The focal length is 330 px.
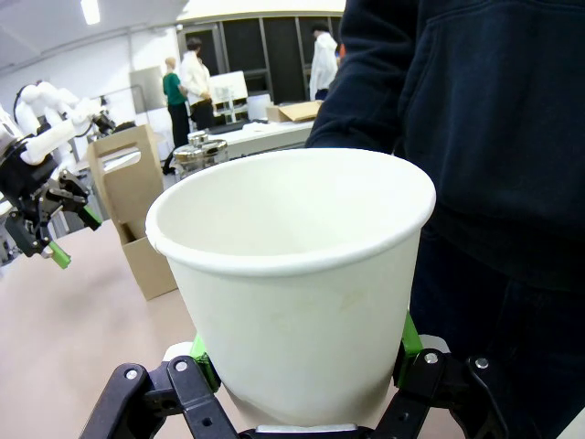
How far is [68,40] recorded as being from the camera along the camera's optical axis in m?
4.052

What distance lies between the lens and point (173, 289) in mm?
453

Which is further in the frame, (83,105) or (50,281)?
(83,105)

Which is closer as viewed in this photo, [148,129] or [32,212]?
[32,212]

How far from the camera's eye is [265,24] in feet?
19.420

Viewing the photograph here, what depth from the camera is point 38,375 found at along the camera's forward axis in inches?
11.89

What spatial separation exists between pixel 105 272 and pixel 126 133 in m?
0.254

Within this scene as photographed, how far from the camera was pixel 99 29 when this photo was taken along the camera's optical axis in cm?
419.1

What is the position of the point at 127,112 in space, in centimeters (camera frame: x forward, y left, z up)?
(534.6, 302.4, 209.6)

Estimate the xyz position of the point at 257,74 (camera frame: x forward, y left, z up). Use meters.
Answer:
(6.278, 0.718, 3.109)

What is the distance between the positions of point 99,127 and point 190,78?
7.434 feet

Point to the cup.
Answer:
(292,265)

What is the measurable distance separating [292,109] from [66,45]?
5.357 m

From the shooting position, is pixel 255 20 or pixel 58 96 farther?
pixel 255 20

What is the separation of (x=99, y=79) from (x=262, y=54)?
3.276m

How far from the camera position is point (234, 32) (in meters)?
5.773

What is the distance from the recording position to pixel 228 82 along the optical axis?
462.2cm

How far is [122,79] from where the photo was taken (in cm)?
511.9
